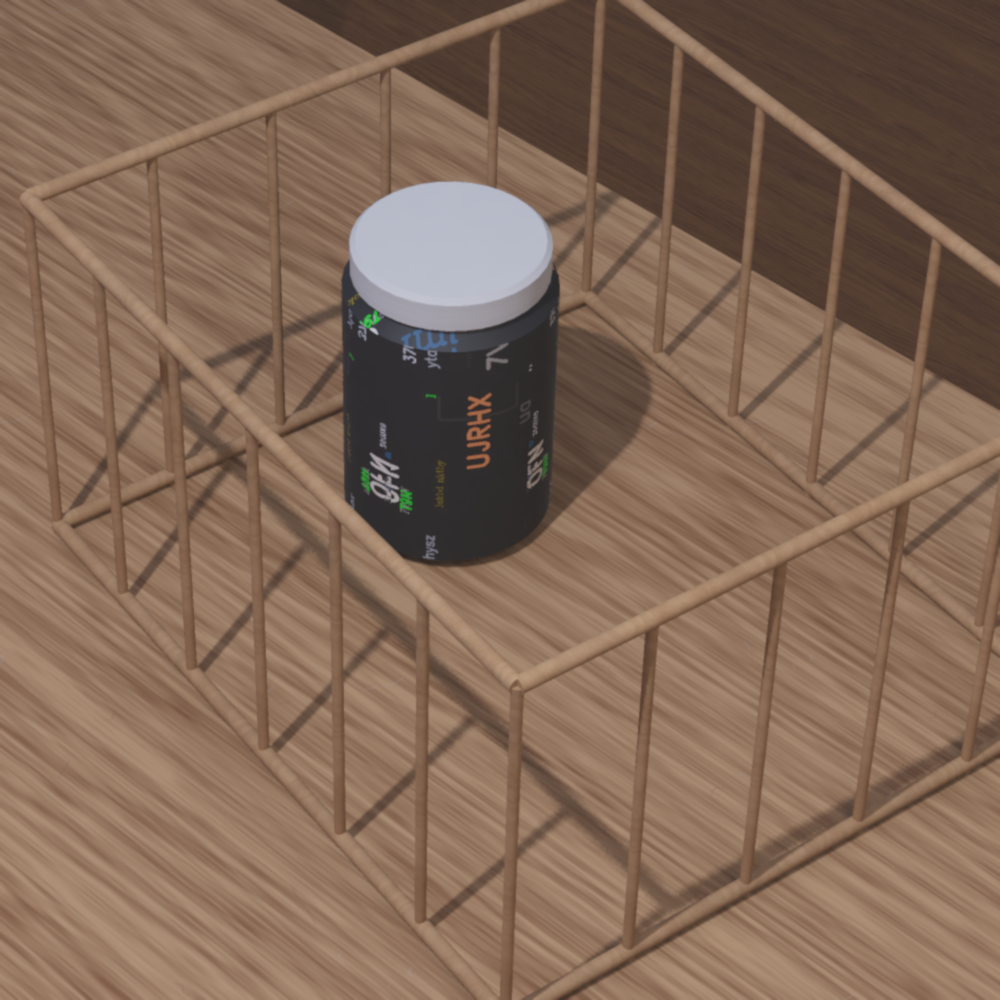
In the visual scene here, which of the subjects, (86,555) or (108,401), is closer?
(108,401)

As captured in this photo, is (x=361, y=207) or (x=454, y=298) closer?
(x=454, y=298)

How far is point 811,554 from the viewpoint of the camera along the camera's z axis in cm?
118.0

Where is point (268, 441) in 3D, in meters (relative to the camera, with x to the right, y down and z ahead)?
(-0.072, -0.018, 0.982)

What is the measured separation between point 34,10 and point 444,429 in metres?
0.426

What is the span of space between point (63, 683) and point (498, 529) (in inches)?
6.65

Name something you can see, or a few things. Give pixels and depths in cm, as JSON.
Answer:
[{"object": "jar", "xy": [449, 369], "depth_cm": 110.3}]

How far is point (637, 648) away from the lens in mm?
1140

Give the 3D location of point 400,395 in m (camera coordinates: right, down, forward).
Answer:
(-0.035, -0.037, 1.116)

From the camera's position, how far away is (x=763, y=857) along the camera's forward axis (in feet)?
3.497

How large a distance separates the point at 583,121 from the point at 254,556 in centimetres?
196.7

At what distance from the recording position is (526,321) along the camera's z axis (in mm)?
1107

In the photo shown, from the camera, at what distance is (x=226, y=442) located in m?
1.211

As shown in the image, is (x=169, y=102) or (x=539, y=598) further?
(x=169, y=102)

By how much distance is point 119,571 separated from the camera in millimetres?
1138

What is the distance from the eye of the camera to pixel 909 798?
3.545ft

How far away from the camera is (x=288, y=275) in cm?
130.0

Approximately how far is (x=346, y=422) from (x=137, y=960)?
22.9 cm
